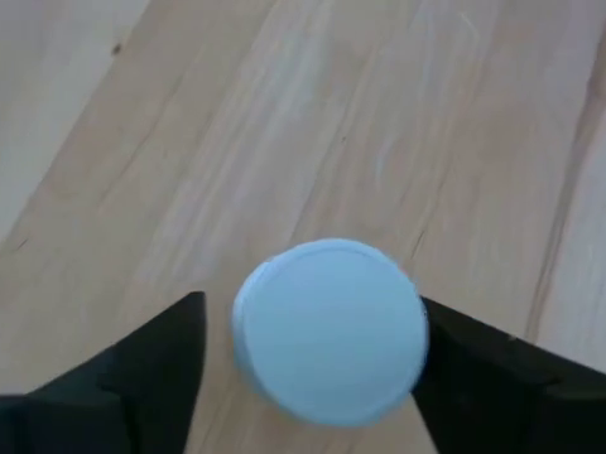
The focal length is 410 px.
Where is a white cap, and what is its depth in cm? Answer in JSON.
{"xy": [331, 323], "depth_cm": 7.6}
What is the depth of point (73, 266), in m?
0.153
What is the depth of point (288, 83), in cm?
17.8
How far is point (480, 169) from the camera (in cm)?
17.6
